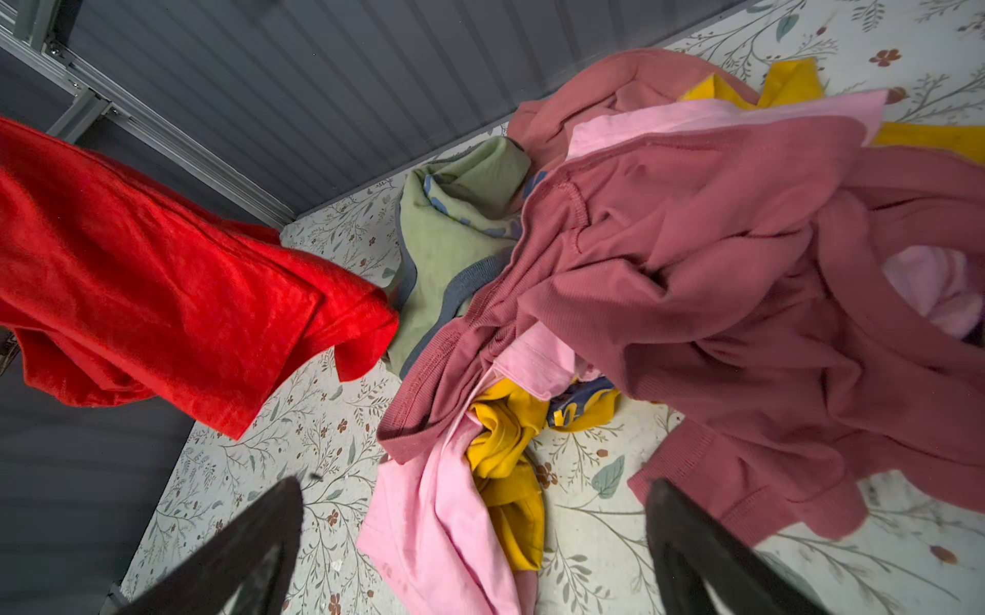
distance from fingertips to the red cloth at (162,300)? Answer: The gap from the gripper tips to the red cloth at (162,300) is around 25.6 cm.
Determine the lateral and vertical displacement of the end effector required to align it with the light-pink garment at (703,114) in the end effector's frame. Answer: Depth aside, aligning with the light-pink garment at (703,114) needs a move of 16.5 cm right and 8.8 cm up.
Along the gripper's pointing direction, how far is the fingertip plane from the light-pink garment at (703,114)? Answer: Along the gripper's pointing direction, the light-pink garment at (703,114) lies ahead of the fingertips by 21.1 cm.
